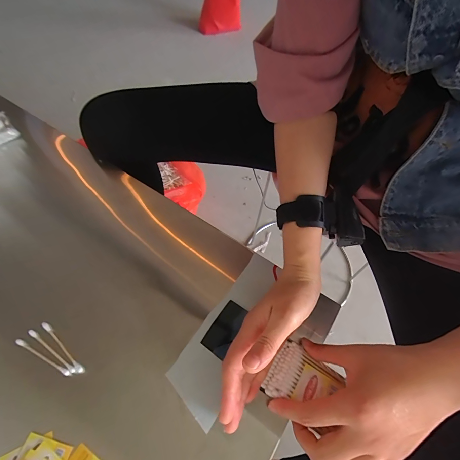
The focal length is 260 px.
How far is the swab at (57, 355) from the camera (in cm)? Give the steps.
Opposite edges: (29, 330), (72, 371)
True span ≈ 6.4 cm
Span in the image = √((72 − 29)² + (371 − 330)²) = 59 px
Depth = focal length × true span / span in the image = 260 × 6.4 / 59 = 28.2 cm
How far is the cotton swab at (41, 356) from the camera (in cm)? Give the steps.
Opposite edges: (15, 339), (70, 375)
True span ≈ 6.9 cm
Span in the image = √((70 − 15)² + (375 − 339)²) = 66 px
Depth = focal length × true span / span in the image = 260 × 6.9 / 66 = 27.2 cm
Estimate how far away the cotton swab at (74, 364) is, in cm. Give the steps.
Opposite edges: (42, 323), (81, 373)
True span ≈ 7.0 cm
Span in the image = √((81 − 42)² + (373 − 323)²) = 63 px
Depth = focal length × true span / span in the image = 260 × 7.0 / 63 = 28.9 cm
